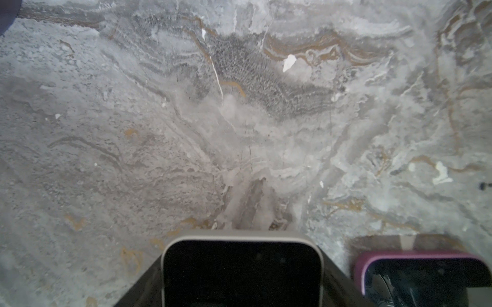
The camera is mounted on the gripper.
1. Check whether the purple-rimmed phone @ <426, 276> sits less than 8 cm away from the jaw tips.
No.
